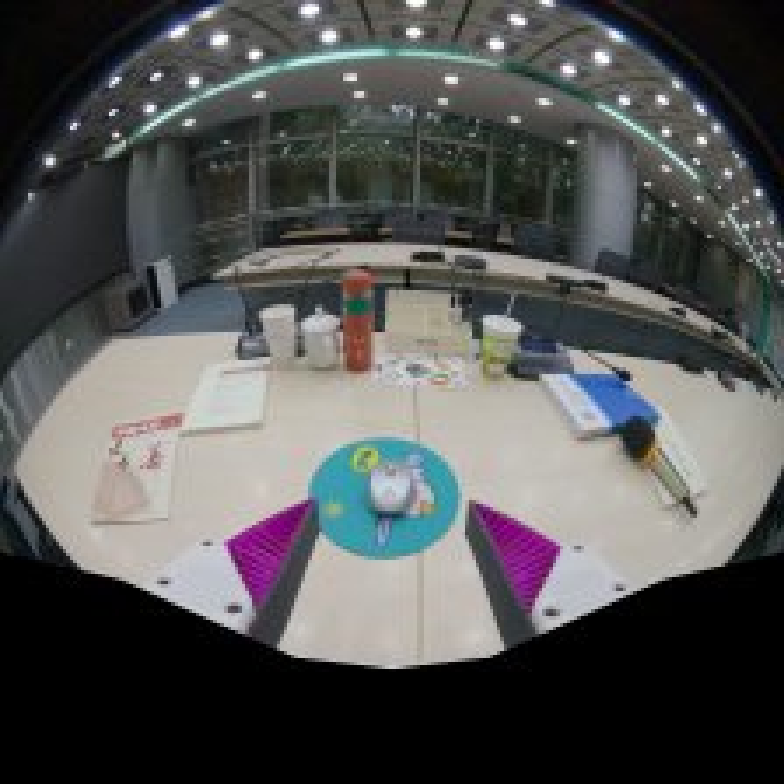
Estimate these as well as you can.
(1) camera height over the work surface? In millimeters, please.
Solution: It's 374 mm up.
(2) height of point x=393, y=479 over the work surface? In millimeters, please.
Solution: Its height is 33 mm.
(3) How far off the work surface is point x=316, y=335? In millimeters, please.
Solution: It's 96 mm up.
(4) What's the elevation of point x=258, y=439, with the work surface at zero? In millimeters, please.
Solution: It's 0 mm up.
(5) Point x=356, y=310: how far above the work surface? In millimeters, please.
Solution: It's 148 mm up.
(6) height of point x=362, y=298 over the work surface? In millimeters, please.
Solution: It's 173 mm up.
